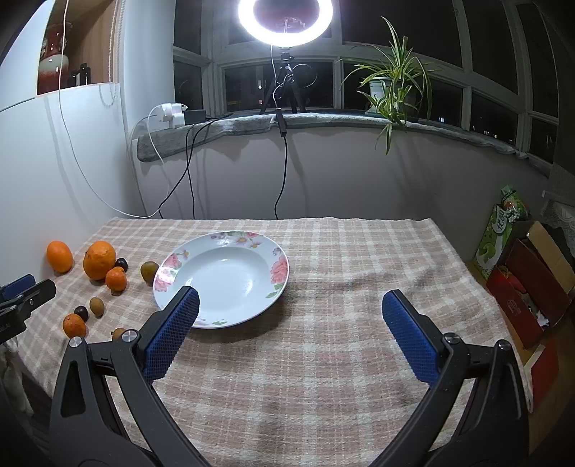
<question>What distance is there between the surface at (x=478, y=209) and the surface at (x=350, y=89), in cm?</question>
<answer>92.8cm</answer>
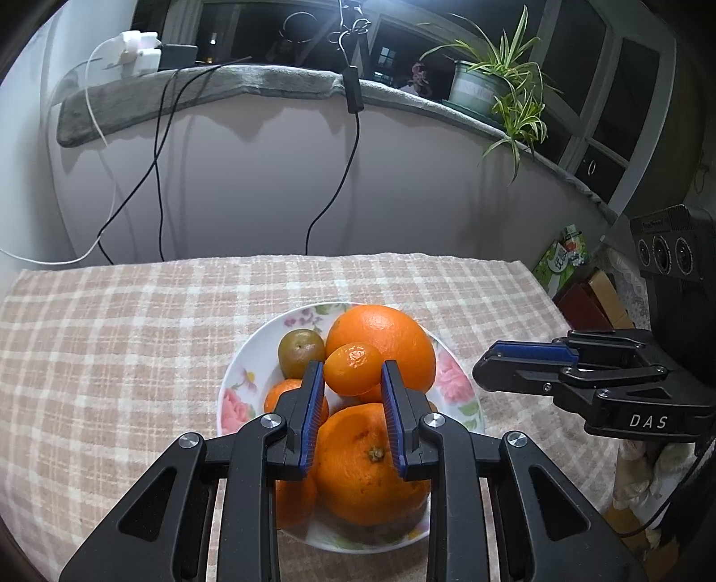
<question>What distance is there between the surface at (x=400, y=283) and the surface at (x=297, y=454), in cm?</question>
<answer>25.7cm</answer>
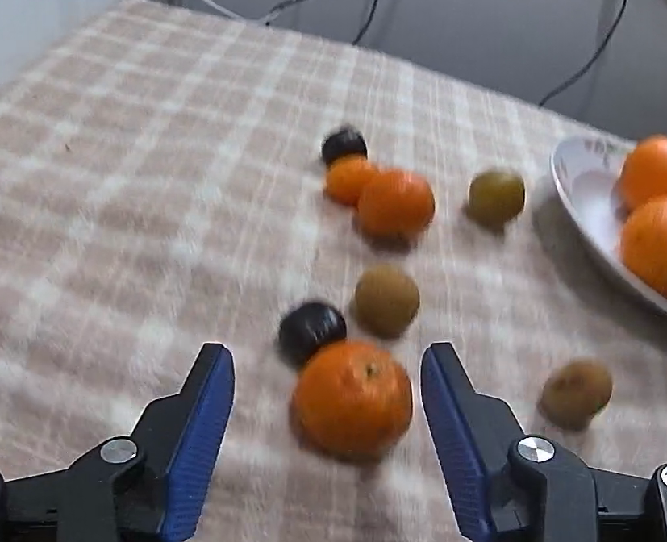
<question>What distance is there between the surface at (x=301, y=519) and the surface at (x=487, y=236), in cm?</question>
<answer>18.6cm</answer>
